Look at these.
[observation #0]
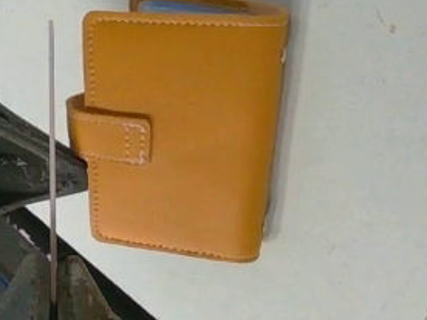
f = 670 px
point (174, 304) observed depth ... 13.8 inches
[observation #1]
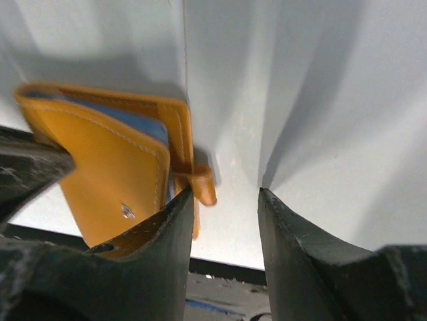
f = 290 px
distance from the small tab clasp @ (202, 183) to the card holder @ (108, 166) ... 1.7 inches
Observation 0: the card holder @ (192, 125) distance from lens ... 10.7 inches
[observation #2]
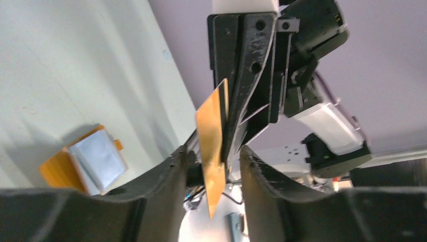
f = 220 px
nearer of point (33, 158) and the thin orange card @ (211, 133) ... the thin orange card @ (211, 133)
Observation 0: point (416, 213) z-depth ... 10.0 inches
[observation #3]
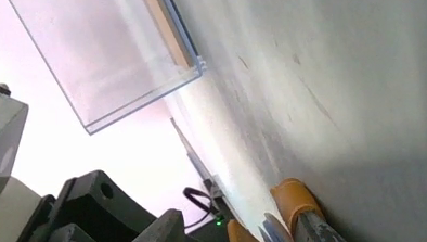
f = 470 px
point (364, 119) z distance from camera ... 3.5 inches
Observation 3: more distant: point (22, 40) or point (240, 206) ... point (22, 40)
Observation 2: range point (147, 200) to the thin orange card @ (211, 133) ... 2.5 inches
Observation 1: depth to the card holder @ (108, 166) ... 5.1 inches
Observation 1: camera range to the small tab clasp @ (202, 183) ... 5.4 inches
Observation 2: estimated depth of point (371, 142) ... 28.6 inches
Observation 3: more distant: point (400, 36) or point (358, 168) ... point (358, 168)
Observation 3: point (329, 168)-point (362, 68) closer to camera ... point (362, 68)
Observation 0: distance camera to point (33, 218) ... 16.3 inches
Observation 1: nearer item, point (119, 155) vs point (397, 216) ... point (119, 155)
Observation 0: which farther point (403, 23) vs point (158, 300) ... point (158, 300)
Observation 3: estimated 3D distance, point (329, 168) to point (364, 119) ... 1.4 inches
